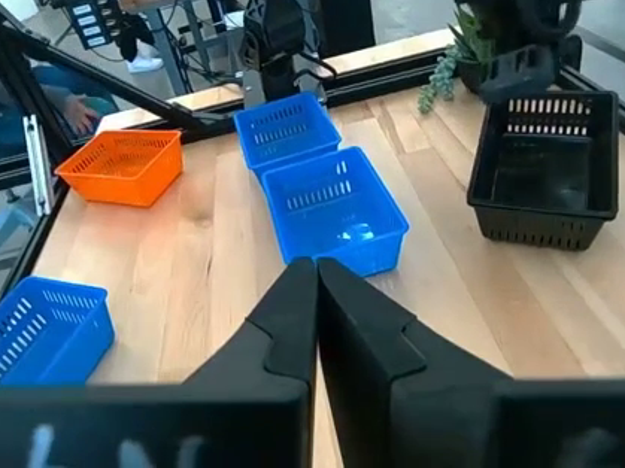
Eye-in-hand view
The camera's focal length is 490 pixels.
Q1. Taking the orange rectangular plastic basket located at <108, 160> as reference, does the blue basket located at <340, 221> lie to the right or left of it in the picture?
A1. right

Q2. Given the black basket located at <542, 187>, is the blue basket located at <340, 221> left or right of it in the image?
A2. left

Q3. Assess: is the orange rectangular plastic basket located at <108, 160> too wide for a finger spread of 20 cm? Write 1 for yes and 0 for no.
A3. 0

